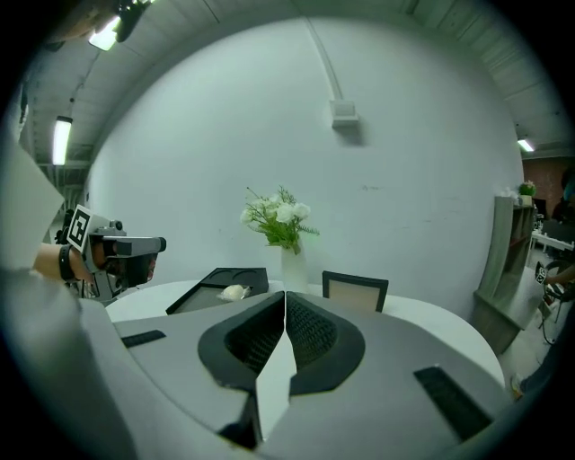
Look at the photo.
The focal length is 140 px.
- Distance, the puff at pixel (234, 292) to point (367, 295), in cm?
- 30.8 centimetres
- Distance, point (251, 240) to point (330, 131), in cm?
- 48.6 centimetres
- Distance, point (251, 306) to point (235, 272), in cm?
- 40.3 centimetres
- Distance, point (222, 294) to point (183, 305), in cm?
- 11.9 centimetres
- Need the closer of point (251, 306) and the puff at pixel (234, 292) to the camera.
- point (251, 306)
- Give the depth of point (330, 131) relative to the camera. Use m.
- 0.398 metres
